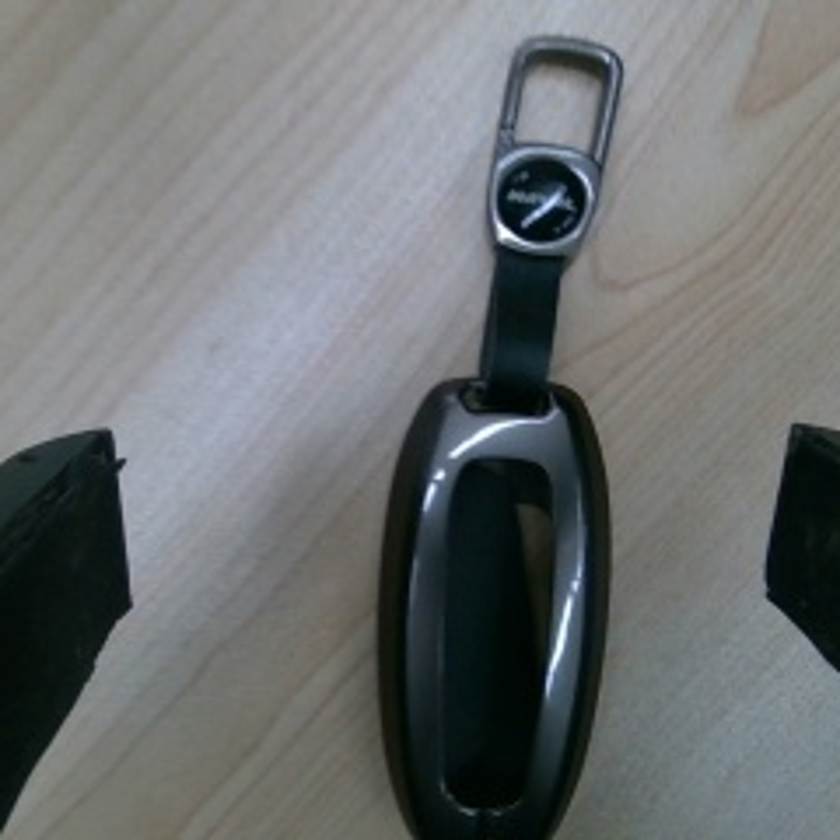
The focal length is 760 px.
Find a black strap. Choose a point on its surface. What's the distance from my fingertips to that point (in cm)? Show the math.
Where the fingertips would meet: pixel (432, 470), depth ≈ 11.4 cm
Black strap: pixel (523, 285), depth ≈ 14.3 cm
Forward = object depth - fingertip depth = 14.3 - 11.4 = 2.9 cm
Right of the fingertips ≈ 1.9 cm
Down from the fingertips ≈ -3.3 cm
Straight-line distance = sqrt(forward^2 + right^2 + down^2) = sqrt(2.9^2 + 1.9^2 + (-3.3)^2) = 4.8 cm
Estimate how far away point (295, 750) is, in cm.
15.4
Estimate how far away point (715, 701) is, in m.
0.147
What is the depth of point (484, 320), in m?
0.150
